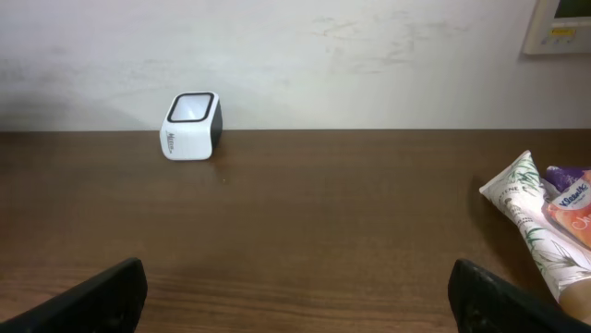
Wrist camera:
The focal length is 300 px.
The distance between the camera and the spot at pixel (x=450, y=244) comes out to 13 in.
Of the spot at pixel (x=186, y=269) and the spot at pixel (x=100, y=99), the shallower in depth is the spot at pixel (x=186, y=269).
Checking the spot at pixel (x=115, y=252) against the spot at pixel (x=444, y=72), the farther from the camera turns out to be the spot at pixel (x=444, y=72).
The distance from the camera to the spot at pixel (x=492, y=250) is 13 in.
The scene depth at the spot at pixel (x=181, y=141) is 20 in.
